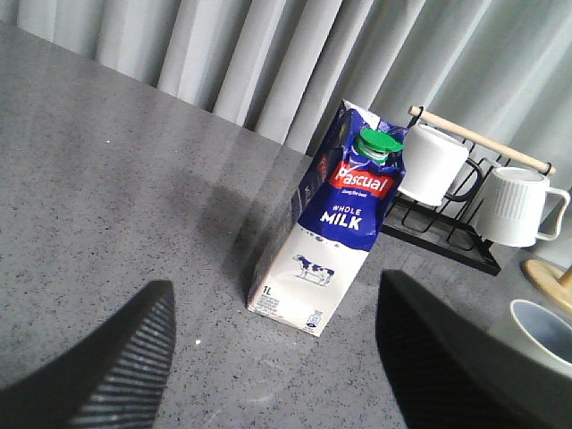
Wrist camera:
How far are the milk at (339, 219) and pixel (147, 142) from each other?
35.0 cm

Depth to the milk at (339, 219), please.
35.1 cm

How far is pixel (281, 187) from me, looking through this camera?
65.4 cm

